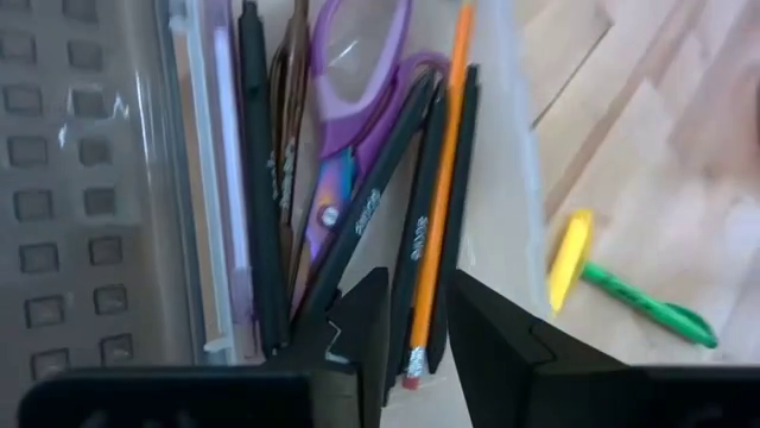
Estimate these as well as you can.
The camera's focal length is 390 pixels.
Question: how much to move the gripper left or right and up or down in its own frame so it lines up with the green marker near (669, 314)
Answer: 17.5 cm to the right, then 8.7 cm down.

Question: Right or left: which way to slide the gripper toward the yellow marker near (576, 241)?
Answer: Right.

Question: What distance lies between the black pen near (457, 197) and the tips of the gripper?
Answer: Approx. 8.0 cm.

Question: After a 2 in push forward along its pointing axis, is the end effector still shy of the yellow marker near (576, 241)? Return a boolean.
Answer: True

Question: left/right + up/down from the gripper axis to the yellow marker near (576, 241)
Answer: 9.9 cm to the right, then 3.1 cm down.

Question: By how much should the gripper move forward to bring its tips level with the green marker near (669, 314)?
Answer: Approx. 11.5 cm.

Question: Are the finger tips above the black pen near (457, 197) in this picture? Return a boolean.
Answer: False.

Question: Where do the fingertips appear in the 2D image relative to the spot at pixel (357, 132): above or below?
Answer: Below.

